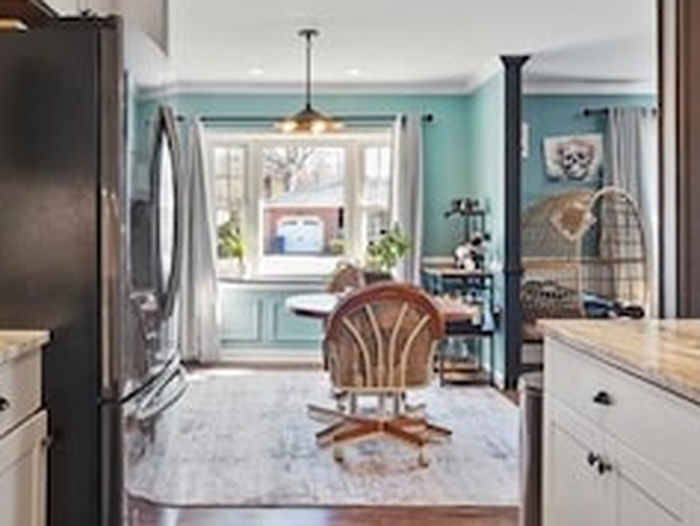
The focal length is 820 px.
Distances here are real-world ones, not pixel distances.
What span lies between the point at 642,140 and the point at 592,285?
133 cm

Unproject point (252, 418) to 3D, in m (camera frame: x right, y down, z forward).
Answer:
(-0.62, 0.94, 5.05)

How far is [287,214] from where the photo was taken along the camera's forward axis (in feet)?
24.2

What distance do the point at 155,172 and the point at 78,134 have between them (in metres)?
0.40

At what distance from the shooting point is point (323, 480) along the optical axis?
3.87 m

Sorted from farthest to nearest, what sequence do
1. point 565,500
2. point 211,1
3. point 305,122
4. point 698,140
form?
point 305,122 > point 211,1 > point 698,140 > point 565,500

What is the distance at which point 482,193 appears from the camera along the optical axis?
679 centimetres

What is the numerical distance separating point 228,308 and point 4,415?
526 centimetres

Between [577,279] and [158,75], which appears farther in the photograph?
[577,279]

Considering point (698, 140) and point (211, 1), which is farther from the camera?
point (211, 1)

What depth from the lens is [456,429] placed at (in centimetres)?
492

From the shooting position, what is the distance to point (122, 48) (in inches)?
85.6

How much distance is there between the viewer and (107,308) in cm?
218

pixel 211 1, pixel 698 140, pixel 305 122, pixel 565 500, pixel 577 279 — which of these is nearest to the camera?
pixel 565 500

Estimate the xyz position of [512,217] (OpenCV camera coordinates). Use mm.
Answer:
(1155, -350, 6053)

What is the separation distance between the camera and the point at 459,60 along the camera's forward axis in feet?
20.0

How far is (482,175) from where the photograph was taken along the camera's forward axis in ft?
22.2

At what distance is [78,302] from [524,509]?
158 centimetres

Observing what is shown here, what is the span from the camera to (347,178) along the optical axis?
737cm

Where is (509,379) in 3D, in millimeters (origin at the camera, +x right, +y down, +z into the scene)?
(1127, 827, 6104)

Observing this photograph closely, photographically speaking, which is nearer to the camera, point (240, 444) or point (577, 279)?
point (240, 444)

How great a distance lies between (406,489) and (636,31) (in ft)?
10.7

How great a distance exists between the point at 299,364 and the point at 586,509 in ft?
15.8
